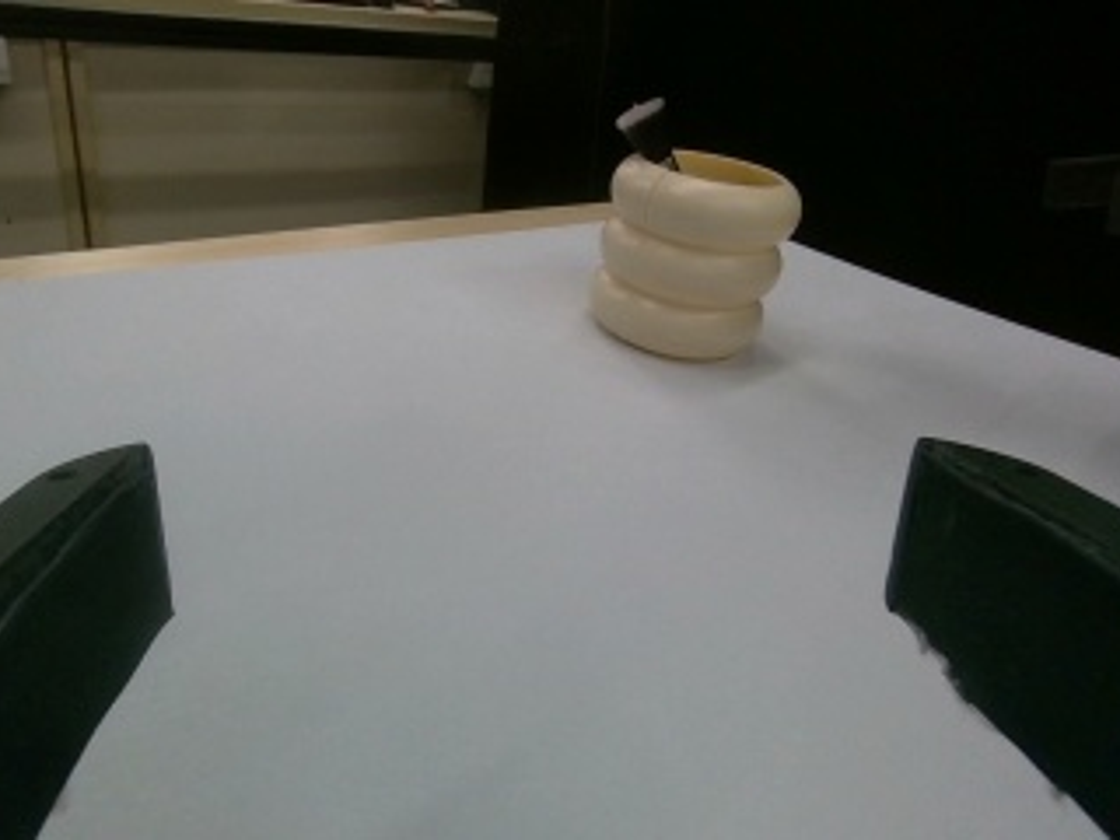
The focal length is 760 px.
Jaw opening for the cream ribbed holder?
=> 3.8 in.
